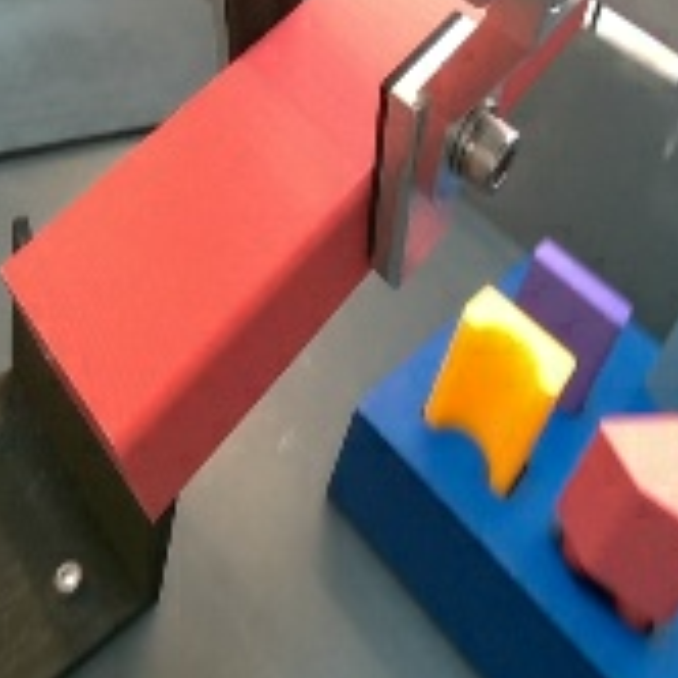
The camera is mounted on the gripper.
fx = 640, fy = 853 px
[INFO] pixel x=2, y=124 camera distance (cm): 41.5
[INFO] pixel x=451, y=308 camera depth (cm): 48.8
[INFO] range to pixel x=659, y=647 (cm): 28.2
